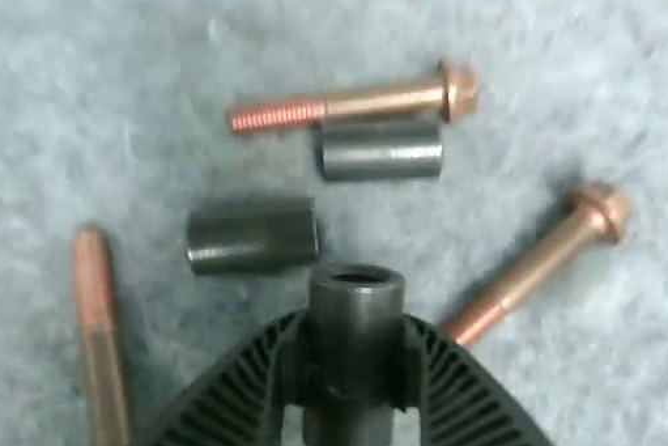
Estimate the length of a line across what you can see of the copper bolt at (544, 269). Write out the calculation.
True size ≈ 5.3 cm
Opposite edges: (484, 334), (617, 192)
Size in pixels = √((617 - 484)² + (334 - 192)²) = 195 px
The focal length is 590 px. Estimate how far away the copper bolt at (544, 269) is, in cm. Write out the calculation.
Depth = focal length × true size / size in pixels = 590 × 5.3 / 195 = 16.0 cm
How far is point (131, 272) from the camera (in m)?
0.160
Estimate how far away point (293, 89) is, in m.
0.181
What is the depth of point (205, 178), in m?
0.171
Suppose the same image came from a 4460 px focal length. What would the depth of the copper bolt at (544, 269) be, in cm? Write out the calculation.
Depth = focal length × true size / size in pixels = 4460 × 5.3 / 195 = 121.2 cm
